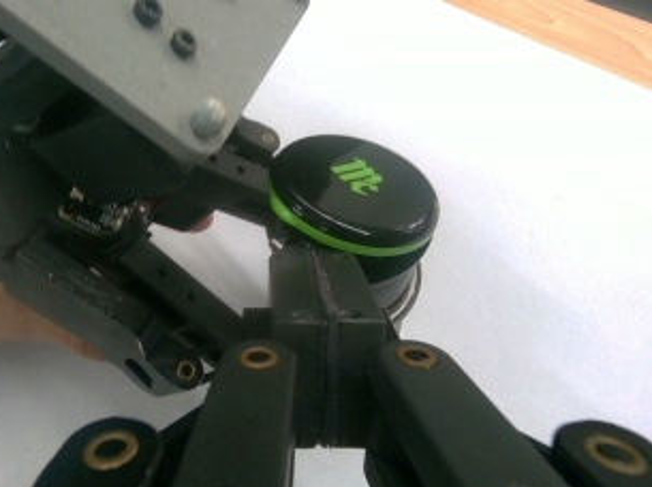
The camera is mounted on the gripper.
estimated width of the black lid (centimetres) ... 4.1
